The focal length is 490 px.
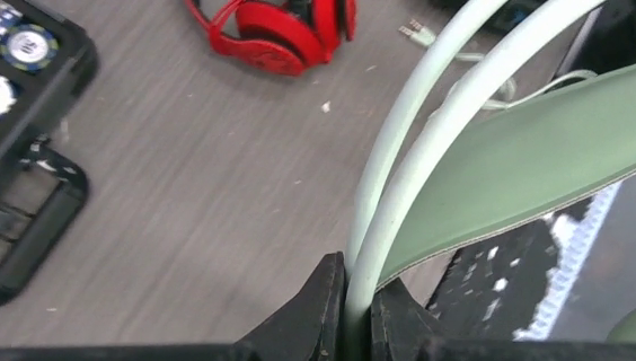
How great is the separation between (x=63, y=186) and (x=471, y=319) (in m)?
0.398

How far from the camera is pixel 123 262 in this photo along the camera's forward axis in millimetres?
449

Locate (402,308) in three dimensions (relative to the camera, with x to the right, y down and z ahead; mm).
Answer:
(17, 26, 95)

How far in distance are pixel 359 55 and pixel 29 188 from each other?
0.331 metres

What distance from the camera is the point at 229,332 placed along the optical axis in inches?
17.68

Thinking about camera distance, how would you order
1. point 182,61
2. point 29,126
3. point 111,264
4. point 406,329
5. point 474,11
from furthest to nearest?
1. point 182,61
2. point 111,264
3. point 29,126
4. point 474,11
5. point 406,329

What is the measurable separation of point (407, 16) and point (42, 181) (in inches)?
15.42

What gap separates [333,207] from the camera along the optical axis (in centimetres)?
48.3

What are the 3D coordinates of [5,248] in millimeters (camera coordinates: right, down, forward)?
(-262, 58, 430)

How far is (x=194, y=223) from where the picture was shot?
18.23 inches

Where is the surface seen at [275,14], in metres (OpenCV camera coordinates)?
(-0.034, -0.139, 0.419)

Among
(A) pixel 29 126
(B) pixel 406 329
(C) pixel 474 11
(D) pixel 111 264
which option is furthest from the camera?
(D) pixel 111 264

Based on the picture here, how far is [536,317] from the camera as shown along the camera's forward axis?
48.7cm

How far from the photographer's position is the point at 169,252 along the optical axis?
0.456 m

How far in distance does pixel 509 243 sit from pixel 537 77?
0.192m

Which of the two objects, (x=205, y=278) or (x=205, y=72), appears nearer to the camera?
(x=205, y=278)

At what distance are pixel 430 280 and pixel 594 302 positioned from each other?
0.632 ft

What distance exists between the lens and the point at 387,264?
11.0 centimetres

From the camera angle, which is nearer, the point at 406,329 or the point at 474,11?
the point at 406,329

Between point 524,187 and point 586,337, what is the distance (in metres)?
0.493

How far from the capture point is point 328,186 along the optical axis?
1.597 feet

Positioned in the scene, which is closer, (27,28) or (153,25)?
(27,28)

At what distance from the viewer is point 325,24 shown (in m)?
0.441
